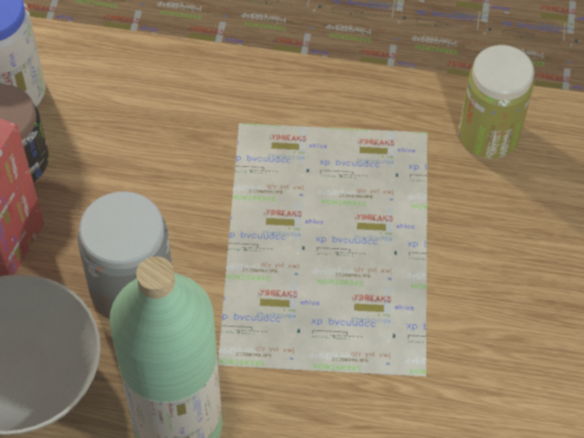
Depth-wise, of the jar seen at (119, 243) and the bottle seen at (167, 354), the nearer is the bottle.
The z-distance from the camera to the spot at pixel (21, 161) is 4.6 feet.
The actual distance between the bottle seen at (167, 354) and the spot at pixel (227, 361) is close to 0.9 feet.
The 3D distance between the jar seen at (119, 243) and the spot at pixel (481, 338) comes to 1.3 feet.
